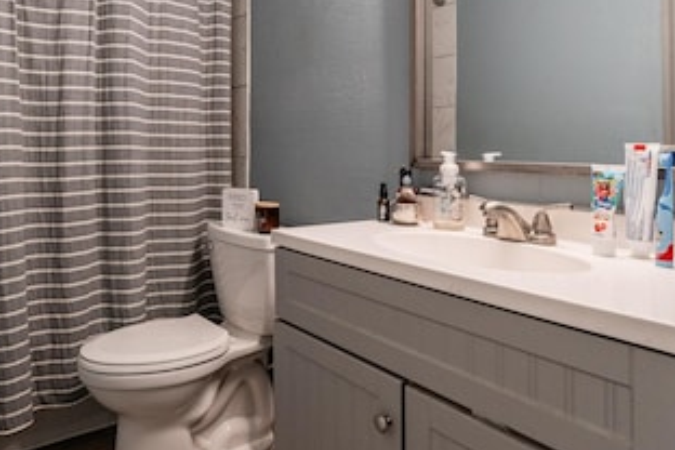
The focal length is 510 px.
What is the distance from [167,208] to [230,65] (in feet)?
2.18

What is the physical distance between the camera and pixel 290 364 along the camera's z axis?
45.5 inches

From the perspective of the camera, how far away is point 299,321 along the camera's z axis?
1.12m

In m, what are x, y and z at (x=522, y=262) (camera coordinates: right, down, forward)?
(0.36, 0.06, 1.12)

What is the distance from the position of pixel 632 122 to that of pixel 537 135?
0.63 ft

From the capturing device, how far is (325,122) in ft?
5.59

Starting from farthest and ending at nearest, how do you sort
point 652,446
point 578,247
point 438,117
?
point 438,117 → point 578,247 → point 652,446

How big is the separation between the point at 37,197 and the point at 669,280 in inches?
64.0

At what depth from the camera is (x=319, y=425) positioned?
1.09 metres

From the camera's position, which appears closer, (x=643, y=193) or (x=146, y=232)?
(x=643, y=193)

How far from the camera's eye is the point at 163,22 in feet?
5.76

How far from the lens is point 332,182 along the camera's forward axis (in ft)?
5.60

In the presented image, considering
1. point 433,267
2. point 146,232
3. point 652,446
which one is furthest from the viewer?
point 146,232

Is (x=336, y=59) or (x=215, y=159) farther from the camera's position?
(x=215, y=159)

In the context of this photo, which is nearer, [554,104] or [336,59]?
[554,104]

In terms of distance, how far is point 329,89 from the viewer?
1.67 meters

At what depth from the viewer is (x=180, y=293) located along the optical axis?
195 cm

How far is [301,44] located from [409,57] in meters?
0.50

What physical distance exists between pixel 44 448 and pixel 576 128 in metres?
1.88

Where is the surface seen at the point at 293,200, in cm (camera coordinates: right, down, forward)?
(-17, -11, 187)

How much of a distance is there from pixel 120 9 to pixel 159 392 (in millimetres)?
1211

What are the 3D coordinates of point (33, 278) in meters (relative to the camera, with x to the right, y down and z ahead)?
(-0.97, 0.16, 1.58)

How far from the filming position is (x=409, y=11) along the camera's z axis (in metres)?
1.39
